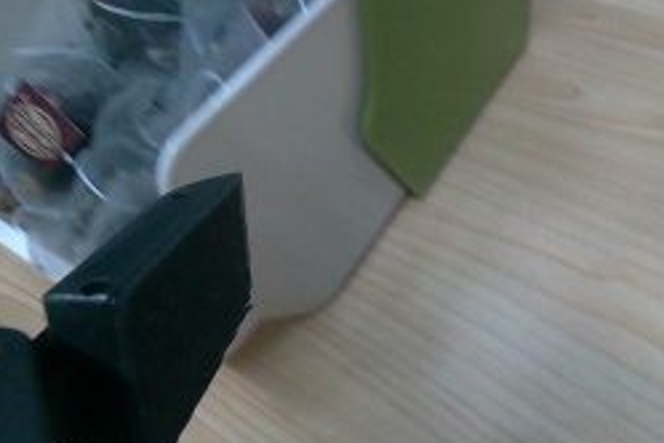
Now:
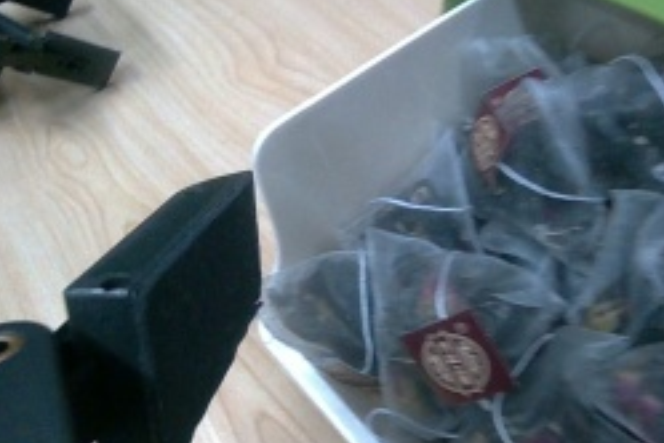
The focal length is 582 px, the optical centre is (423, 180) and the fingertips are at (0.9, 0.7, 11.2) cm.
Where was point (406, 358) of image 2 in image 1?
[7, 146]
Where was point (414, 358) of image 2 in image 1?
[9, 141]
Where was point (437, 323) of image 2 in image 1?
[7, 99]
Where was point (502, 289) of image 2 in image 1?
[78, 77]
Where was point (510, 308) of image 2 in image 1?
[86, 89]
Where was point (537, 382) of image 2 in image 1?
[104, 133]
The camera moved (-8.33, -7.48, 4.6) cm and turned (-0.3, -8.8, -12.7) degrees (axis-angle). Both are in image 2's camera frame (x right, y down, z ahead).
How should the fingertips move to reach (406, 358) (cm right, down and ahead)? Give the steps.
In image 1: (7, 146)
Lens distortion: small
Without the rotation = (7, 146) rotated by (0.3, 8.8, 12.7) degrees = (145, 73)
Shift in y = 73 - 358 = -285 px
Pixels from centre = 73 - 180 = -107 px
Depth = (focal length · move down - pixels from centre · move ahead) / shift = (582 · (-7.48) - (-107) · 4.6) / (-285) = (-4353.36 - (-492.2)) / (-285) = -3861.16 / (-285) = 13.5 cm
Right of the camera = (x - centre x) · depth / focal length = (406 - 423) · 13.5 / 582 = -0.4 cm
Down from the camera = (y - centre y) · depth / focal length = (358 - 180) · 13.5 / 582 = 4.1 cm
Offset = (right, down, depth) - fingertips = (-0.4, 4.1, 13.5) - (0.9, 0.7, 11.2) = (-1.3, 3.4, 2.3) cm
Between the fingers? no
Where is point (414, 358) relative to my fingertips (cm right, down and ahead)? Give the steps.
In image 1: (9, 141)
Lens distortion: small
Without the rotation = (9, 141) rotated by (0.3, 8.8, 12.7) degrees = (147, 68)
Shift in y = 68 - 358 = -290 px
Pixels from centre = 68 - 180 = -112 px
Depth = (focal length · move down - pixels from centre · move ahead) / shift = (582 · (-7.48) - (-112) · 4.6) / (-290) = (-4353.36 - (-515.2)) / (-290) = -3838.16 / (-290) = 13.2 cm
Right of the camera = (x - centre x) · depth / focal length = (414 - 423) · 13.2 / 582 = -0.2 cm
Down from the camera = (y - centre y) · depth / focal length = (358 - 180) · 13.2 / 582 = 4.0 cm
Offset = (right, down, depth) - fingertips = (-0.2, 4.0, 13.2) - (0.9, 0.7, 11.2) = (-1.1, 3.3, 2.0) cm
Between the fingers? no
